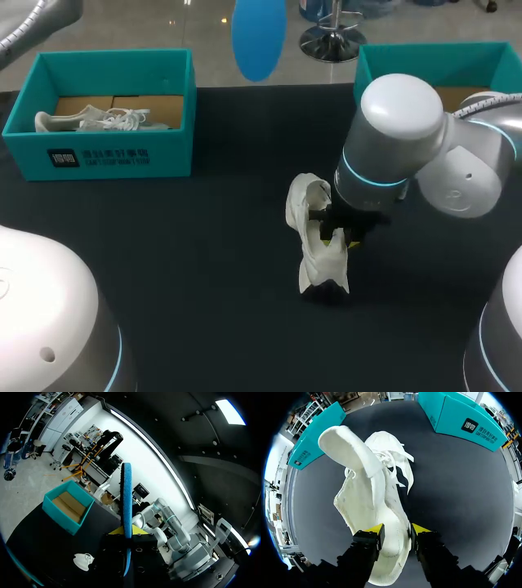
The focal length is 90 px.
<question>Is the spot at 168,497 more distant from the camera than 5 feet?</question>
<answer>yes</answer>
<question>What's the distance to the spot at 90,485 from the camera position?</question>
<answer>I'd say 9.2 feet.</answer>
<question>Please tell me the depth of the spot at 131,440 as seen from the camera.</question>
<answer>It's roughly 9.1 feet from the lens.</answer>
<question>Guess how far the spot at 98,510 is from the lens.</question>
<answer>The camera is 3.0 feet from the spot at 98,510.</answer>
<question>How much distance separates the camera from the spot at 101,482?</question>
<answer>10.4 feet from the camera.</answer>
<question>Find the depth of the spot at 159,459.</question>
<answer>I'd say 10.2 feet.</answer>
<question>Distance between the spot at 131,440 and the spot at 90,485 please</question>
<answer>Looks like 7.3 feet.</answer>
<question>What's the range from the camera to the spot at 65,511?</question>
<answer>Roughly 1.7 feet from the viewpoint.</answer>
